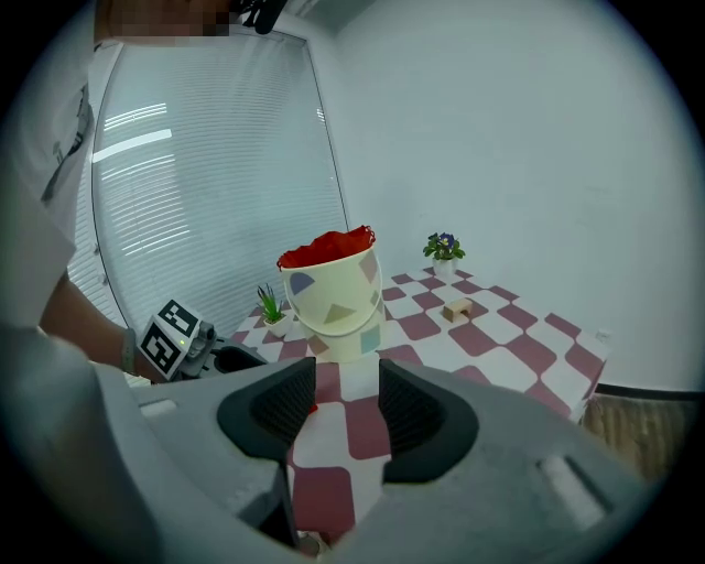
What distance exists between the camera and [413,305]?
42.2cm

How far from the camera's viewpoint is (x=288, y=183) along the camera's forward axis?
674mm

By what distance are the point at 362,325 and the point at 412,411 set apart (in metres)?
0.195

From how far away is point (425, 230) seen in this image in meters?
0.873

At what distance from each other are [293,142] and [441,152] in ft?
2.427

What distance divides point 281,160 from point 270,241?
0.385 m

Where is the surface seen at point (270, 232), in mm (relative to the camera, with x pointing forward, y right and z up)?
(657, -343, 196)

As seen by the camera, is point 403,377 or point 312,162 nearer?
point 403,377

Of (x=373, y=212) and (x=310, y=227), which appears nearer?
(x=310, y=227)

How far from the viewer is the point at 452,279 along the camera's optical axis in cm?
50.9

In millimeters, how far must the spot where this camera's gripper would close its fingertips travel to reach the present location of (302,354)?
264

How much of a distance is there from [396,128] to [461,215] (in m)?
0.596

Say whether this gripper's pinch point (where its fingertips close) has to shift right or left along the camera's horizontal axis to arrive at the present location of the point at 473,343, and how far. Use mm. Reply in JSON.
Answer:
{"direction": "right", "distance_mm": 230}

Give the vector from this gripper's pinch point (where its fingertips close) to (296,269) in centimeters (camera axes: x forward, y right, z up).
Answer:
(13.1, -7.2, 6.7)

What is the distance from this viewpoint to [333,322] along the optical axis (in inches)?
9.97

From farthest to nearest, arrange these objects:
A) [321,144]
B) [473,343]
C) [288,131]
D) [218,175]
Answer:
[321,144] > [288,131] > [218,175] > [473,343]

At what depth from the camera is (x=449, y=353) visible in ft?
0.820

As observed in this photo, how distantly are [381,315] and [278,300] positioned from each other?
56.1cm

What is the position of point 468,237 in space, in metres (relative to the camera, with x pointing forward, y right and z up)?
(0.776, 0.639, 0.225)

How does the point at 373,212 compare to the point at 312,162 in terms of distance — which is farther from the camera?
the point at 373,212

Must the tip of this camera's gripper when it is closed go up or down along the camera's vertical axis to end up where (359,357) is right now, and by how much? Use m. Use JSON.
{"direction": "down", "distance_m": 0.090}

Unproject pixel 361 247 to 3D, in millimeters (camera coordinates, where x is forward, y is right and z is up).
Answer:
(305, 21, 59)

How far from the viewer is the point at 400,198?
0.866 meters

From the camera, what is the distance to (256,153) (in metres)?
0.554

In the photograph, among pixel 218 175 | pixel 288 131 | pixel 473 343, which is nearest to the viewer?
pixel 473 343

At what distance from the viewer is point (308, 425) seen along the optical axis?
181 millimetres

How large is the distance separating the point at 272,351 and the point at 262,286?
1.286 ft
